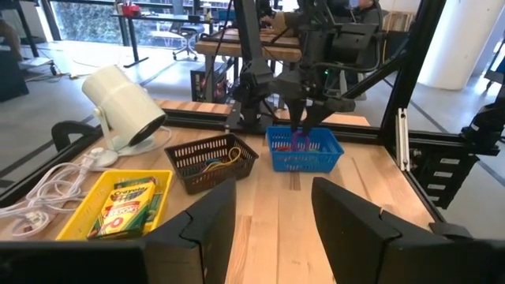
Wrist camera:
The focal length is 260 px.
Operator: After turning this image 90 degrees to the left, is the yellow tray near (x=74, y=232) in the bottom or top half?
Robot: bottom
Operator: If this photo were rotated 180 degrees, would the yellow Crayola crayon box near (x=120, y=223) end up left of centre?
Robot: no
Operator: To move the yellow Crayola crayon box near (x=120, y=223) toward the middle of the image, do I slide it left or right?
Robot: right
